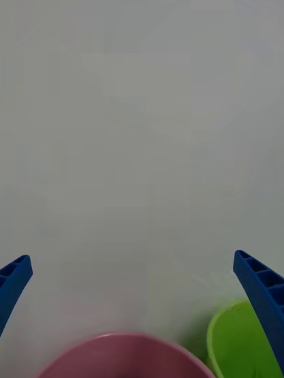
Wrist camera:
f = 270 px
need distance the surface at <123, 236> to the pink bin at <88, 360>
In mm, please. 121 millimeters
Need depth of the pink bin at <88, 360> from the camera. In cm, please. 25.0 centimeters
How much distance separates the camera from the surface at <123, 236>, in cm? 25.3 centimeters
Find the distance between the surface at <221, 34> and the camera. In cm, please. 26.9 centimeters
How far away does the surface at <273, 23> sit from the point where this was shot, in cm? 28.3 centimeters
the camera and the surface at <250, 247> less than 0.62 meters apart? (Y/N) Y
